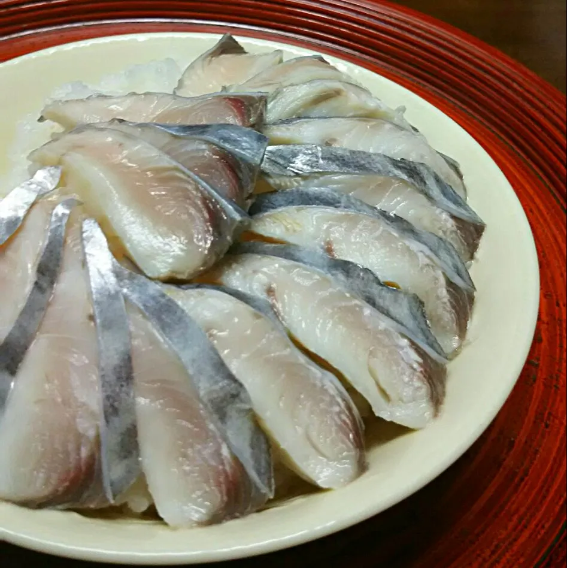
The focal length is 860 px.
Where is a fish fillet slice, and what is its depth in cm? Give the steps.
Pixel: (344, 335)
Opposite edges: (235, 256), (437, 407)
Apparent size = sqrt((437 - 235)^2 + (407 - 256)^2) = 252 px
Actual size ≈ 6.1 cm
Depth = focal length * actual size / apparent size = 860 * 6.1 / 252 = 20.8 cm
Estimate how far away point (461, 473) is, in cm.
23.7
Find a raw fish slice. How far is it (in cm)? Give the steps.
Pixel: (113, 367)
Opposite edges: (94, 221), (118, 499)
Apparent size = sqrt((118 - 94)^2 + (499 - 221)^2) = 279 px
Actual size ≈ 6.2 cm
Depth = focal length * actual size / apparent size = 860 * 6.2 / 279 = 19.1 cm
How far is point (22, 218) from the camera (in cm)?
21.2
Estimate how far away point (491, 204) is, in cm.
26.7
